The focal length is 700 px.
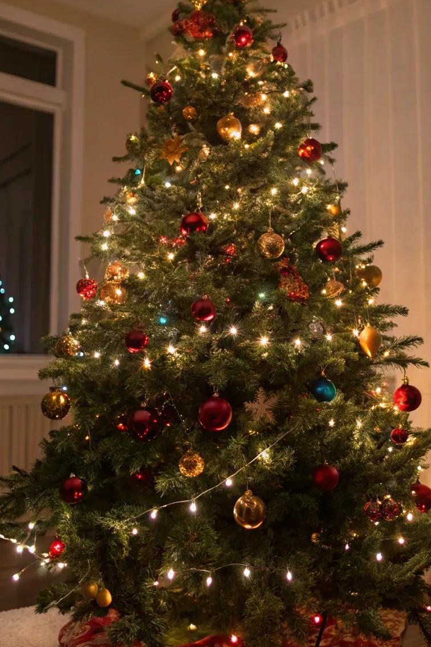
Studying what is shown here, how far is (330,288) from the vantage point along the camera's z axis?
2080 millimetres

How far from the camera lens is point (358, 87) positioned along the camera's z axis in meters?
3.17

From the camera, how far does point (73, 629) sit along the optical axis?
220cm

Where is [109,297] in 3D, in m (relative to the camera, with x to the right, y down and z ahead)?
(-0.33, -0.08, 2.21)

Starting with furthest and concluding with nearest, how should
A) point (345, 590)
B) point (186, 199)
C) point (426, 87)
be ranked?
1. point (426, 87)
2. point (186, 199)
3. point (345, 590)

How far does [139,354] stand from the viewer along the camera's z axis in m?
2.02

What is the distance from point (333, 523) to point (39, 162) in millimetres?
3303

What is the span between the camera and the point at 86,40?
14.3 ft

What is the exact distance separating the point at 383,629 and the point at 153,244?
1.24 m

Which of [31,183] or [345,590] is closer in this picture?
[345,590]

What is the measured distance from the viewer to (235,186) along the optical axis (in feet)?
7.11

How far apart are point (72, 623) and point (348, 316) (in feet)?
4.19

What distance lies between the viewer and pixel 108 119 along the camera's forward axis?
4.47 meters

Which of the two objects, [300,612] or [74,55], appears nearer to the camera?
[300,612]

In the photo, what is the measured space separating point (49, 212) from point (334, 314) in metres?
2.78

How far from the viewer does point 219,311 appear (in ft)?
6.43

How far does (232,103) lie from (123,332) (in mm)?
837

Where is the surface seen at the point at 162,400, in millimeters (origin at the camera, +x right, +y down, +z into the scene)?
(-152, 218, 2024)

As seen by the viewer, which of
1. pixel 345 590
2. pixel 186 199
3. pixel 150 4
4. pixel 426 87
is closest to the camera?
pixel 345 590

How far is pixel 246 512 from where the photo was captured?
67.6 inches

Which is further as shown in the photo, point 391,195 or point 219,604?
point 391,195

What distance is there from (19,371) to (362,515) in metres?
2.55

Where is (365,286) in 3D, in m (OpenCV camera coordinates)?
(0.47, -0.12, 2.20)
